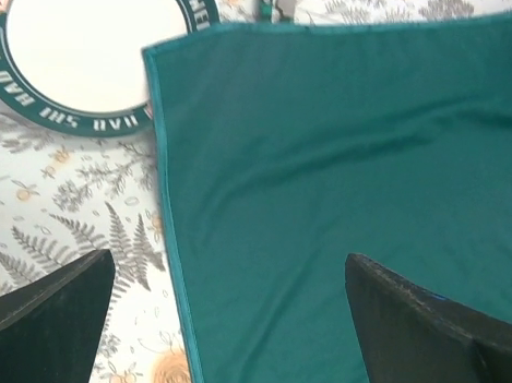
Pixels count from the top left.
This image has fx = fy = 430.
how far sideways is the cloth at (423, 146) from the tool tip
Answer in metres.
Right: 0.185m.
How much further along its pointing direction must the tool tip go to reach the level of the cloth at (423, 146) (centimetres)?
23.0cm.
